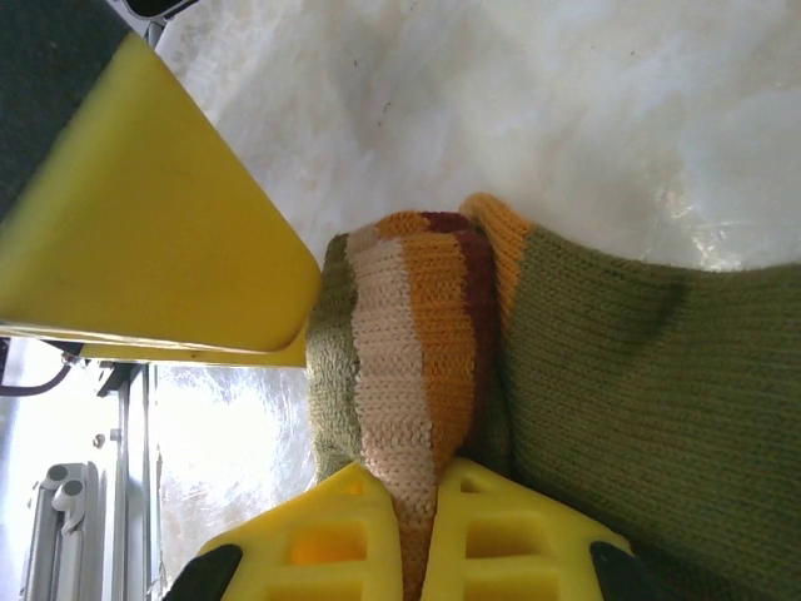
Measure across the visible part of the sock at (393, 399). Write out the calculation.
Real size ≈ 3.2 cm
Edges: (311, 385), (473, 414)
Size in the image = √((473 − 311)² + (414 − 385)²) = 165 px
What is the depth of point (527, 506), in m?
0.072
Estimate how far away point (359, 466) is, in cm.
8.5
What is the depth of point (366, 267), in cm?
9.1
